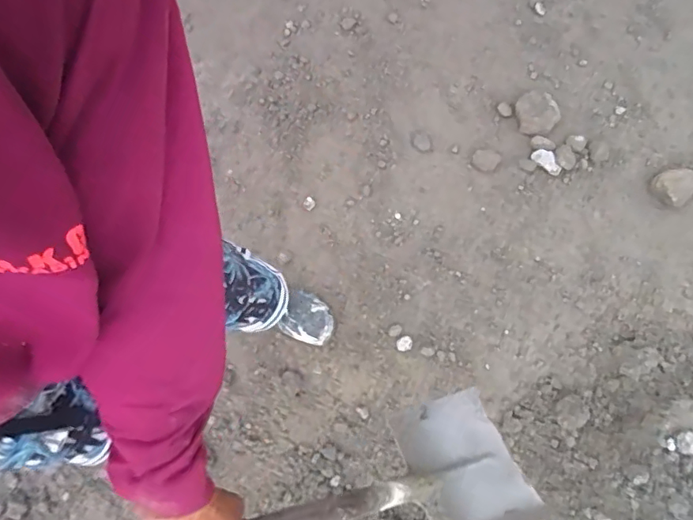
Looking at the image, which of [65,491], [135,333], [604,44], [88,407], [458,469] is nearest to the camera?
[135,333]

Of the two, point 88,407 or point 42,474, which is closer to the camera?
point 88,407

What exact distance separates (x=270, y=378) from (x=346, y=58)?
943 millimetres

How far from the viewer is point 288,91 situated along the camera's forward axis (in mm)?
1506

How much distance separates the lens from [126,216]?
0.29 meters

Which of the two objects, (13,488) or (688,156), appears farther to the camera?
(688,156)

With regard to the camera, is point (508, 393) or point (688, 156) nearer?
point (508, 393)

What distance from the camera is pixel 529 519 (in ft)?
2.85

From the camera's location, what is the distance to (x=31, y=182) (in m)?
0.20

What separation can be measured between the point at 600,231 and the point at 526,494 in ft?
2.63

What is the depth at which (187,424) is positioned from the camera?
17.26 inches

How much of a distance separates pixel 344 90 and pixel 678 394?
3.742ft

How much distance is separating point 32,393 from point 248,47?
1.36 metres

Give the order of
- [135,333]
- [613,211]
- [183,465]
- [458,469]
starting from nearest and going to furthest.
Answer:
[135,333] → [183,465] → [458,469] → [613,211]

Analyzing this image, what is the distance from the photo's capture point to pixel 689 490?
41.00 inches

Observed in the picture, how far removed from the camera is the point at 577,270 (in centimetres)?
136.9

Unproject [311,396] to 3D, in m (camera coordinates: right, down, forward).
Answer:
(-0.086, 0.336, 1.287)

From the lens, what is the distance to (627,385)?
1.24 m

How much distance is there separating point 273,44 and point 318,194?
20.04 inches

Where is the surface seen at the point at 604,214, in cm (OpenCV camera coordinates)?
(70.0, -12.3, 141.3)

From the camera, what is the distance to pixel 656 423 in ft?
3.71

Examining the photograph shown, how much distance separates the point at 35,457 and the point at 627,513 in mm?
1042

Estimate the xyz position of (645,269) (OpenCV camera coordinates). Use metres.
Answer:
(0.782, 0.026, 1.361)
